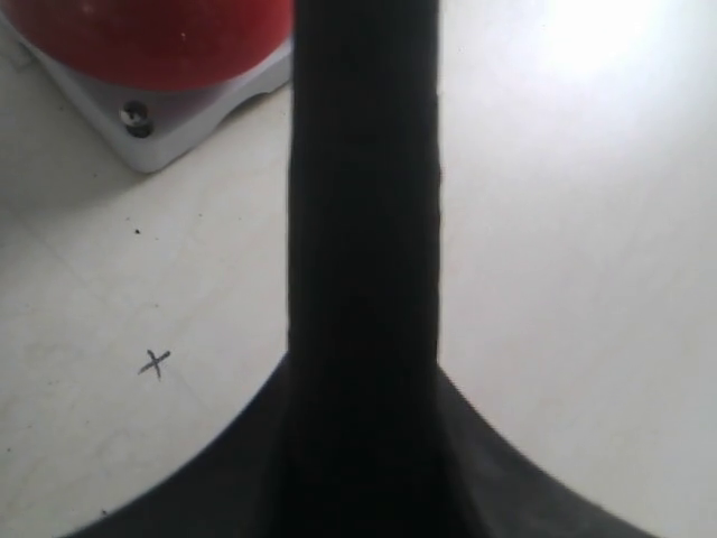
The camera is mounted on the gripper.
Is point (472, 101) at a shallower depth than the red button at (158, 39)? Return a boolean.
false
Is point (476, 229) at a shallower depth than the hammer at (365, 201)? Return a boolean.
false
Is point (179, 47) at a shallower depth than point (261, 246)? Return a boolean.
true
Is point (104, 132) at a shallower depth than point (550, 158)? Return a boolean.
true
Estimate depth: point (108, 212). No need to be exact. Tell me briefly.
Point (108, 212) is at a depth of 0.18 metres.
distance point (472, 101) and point (104, 132)
No need to be exact. Tell me briefly.
The actual distance between point (472, 101) and point (104, 132) is close to 0.15 metres.
